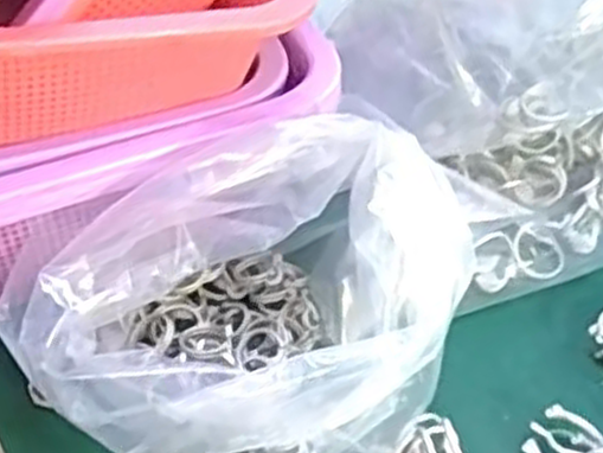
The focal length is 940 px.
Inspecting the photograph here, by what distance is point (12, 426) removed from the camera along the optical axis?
37.0cm

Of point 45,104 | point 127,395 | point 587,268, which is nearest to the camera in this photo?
point 127,395

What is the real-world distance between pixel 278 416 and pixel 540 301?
0.513ft

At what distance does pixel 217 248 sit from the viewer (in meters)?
0.360

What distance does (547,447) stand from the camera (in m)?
0.356

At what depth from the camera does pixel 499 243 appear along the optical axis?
0.421 m

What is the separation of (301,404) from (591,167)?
0.699 feet

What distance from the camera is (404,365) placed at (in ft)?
1.019

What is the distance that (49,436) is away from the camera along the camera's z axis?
37.0cm

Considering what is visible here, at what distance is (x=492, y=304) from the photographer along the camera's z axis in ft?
1.369

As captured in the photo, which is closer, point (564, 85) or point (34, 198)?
point (34, 198)

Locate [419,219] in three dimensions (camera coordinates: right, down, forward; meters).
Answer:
(0.041, -0.002, 0.329)

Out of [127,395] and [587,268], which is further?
[587,268]

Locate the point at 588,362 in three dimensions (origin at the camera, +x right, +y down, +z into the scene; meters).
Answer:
(0.116, 0.055, 0.395)

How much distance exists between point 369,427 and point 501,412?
0.067 meters

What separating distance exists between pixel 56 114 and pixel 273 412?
14.4cm

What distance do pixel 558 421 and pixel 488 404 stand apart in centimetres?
3.1

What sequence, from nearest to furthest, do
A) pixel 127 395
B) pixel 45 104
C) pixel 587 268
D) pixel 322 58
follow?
pixel 127 395, pixel 45 104, pixel 322 58, pixel 587 268

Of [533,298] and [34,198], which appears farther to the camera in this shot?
[533,298]

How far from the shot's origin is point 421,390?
337 millimetres

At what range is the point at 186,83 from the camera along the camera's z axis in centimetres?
37.5

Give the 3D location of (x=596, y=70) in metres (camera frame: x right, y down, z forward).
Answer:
(0.140, -0.074, 0.460)

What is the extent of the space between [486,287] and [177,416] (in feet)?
0.550
